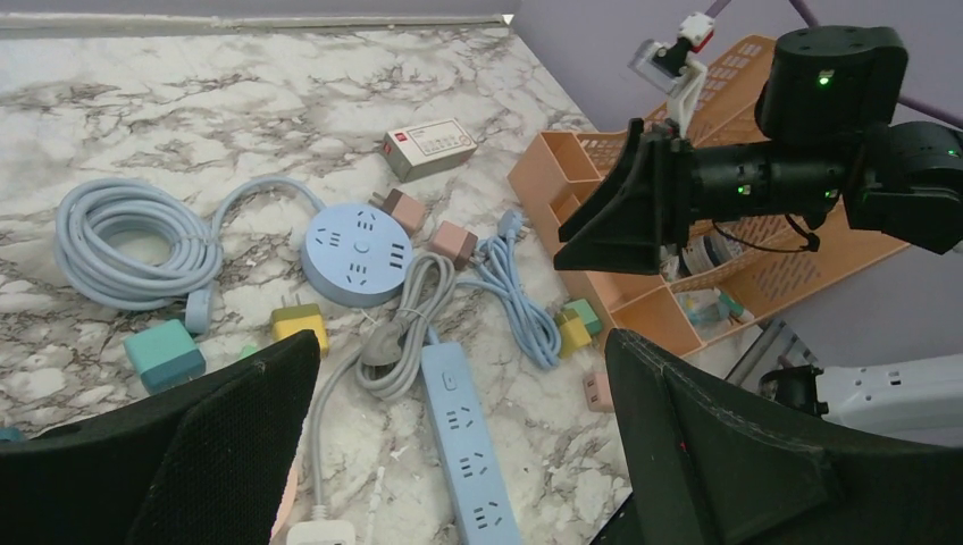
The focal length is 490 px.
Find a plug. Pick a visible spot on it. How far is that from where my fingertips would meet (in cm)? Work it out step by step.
Where the fingertips would meet: pixel (461, 340), depth: about 14.9 cm
Plug: pixel (452, 243), depth: about 55.2 cm
Ahead = object depth - fingertip depth = 55.2 - 14.9 = 40.3 cm
Right of the fingertips: about -3.0 cm
Down from the fingertips: about -5.8 cm
Total distance = sqrt(ahead^2 + right^2 + down^2) = sqrt(40.3^2 + (-3.0)^2 + (-5.8)^2) = 40.8 cm
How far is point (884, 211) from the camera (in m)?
0.316
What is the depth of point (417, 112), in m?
0.679
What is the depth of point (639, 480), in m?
0.120
